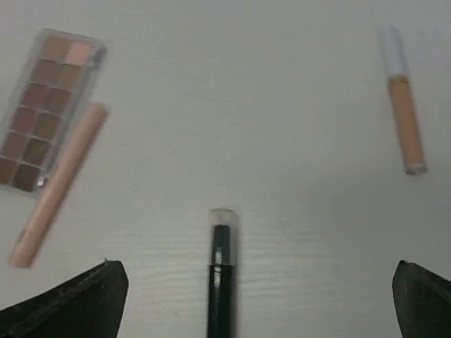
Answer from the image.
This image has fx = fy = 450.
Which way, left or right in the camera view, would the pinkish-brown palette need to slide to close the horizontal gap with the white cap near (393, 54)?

Right.

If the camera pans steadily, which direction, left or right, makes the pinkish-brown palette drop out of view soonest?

Right.

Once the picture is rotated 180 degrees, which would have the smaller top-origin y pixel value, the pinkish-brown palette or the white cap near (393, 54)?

The pinkish-brown palette.

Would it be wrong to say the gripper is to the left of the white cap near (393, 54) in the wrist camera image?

No.

